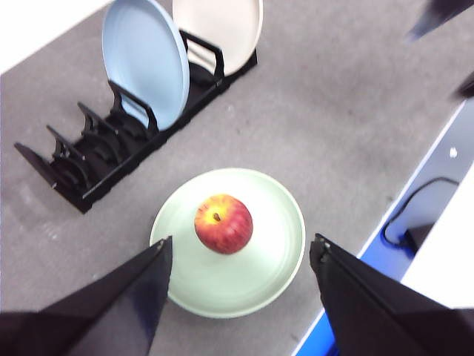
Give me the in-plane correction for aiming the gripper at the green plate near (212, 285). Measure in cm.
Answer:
left 3.7 centimetres / down 20.3 centimetres
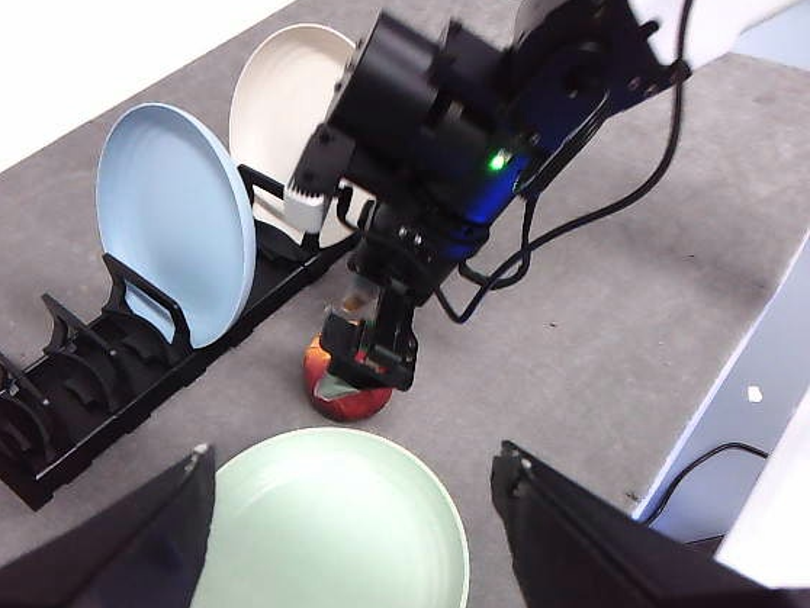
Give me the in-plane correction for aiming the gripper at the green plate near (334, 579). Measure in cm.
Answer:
left 1.5 centimetres / down 24.2 centimetres
